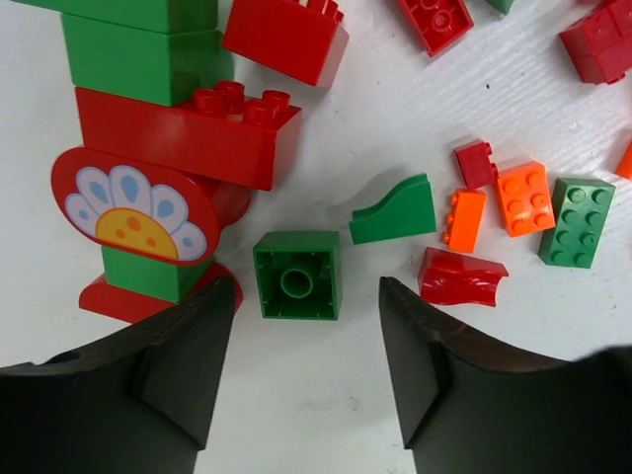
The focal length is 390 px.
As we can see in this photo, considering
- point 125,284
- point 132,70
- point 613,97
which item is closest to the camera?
point 132,70

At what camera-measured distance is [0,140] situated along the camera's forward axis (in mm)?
177

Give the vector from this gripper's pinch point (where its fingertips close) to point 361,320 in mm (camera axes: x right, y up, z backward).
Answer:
(26, -20, -29)

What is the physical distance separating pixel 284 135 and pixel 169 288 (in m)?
0.07

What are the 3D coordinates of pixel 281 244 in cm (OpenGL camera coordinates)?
(-1.4, -0.1, -14.6)

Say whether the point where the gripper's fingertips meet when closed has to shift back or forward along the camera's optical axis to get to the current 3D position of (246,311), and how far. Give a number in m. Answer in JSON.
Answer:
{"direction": "forward", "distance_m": 0.039}

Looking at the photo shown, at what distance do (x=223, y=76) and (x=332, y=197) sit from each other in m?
0.06

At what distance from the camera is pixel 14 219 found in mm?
193

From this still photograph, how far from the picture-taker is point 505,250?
155 mm

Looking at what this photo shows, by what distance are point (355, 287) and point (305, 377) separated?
5.9cm

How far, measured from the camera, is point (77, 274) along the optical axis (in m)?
0.20

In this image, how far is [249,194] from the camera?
15.4 centimetres

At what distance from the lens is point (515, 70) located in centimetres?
13.1

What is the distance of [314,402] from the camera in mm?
202

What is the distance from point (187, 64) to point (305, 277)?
8.7cm

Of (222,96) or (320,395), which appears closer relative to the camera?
(222,96)

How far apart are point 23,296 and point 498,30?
0.26m

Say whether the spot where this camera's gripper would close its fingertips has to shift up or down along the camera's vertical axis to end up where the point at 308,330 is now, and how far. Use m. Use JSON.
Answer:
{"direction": "down", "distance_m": 0.026}

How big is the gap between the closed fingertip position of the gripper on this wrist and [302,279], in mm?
7

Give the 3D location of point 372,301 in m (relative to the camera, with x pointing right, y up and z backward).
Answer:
(0.024, -0.027, -0.174)

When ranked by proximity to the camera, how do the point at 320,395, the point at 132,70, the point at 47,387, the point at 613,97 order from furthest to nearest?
the point at 320,395, the point at 613,97, the point at 132,70, the point at 47,387

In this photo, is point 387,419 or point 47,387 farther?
point 387,419

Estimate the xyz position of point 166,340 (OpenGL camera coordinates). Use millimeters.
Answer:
(-34, -22, -87)

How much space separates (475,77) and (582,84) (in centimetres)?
3.5

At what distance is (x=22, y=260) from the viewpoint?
20.1 centimetres

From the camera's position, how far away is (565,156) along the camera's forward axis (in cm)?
13.8

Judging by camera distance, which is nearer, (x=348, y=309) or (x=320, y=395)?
(x=348, y=309)
